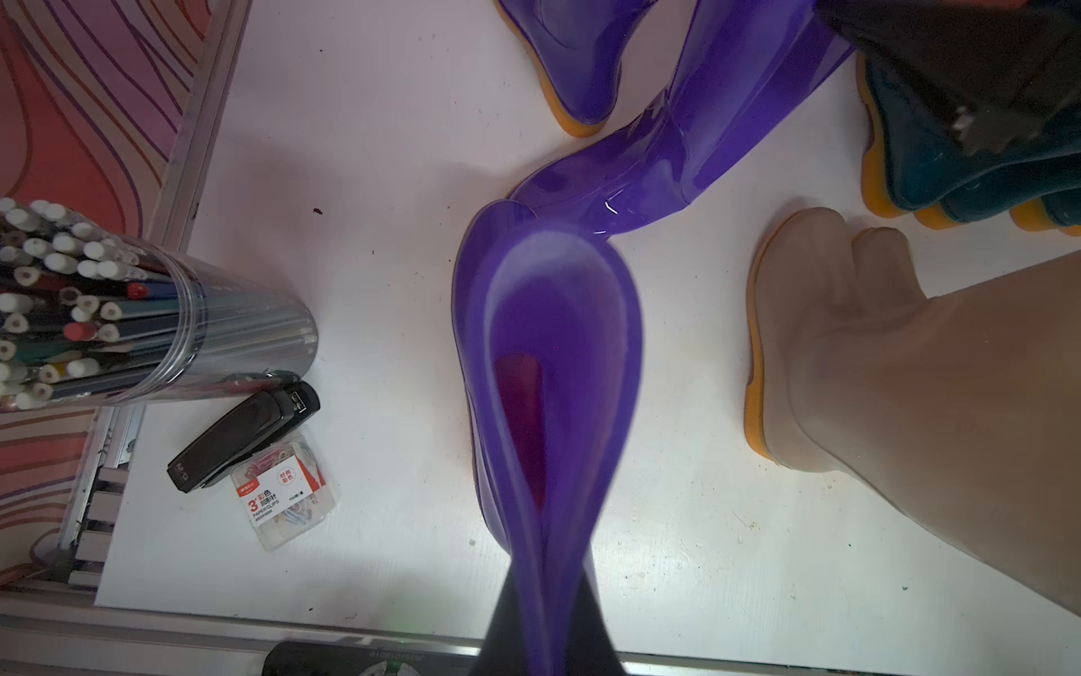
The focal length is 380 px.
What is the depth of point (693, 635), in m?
0.354
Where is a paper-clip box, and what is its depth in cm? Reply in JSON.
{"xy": [286, 491], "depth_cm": 30.1}
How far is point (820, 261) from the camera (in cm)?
36.0
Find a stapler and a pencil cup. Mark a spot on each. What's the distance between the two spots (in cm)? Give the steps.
Stapler: pixel (244, 434), depth ≈ 28.4 cm
Pencil cup: pixel (118, 316), depth ≈ 15.9 cm
Difference across the image ≈ 9.0 cm
Depth difference = 28.4 − 15.9 = 12.5 cm
Total distance = √(difference across the image² + depth difference²) = √(9.0² + 12.5²) = 15.4 cm
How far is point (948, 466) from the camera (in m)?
0.201
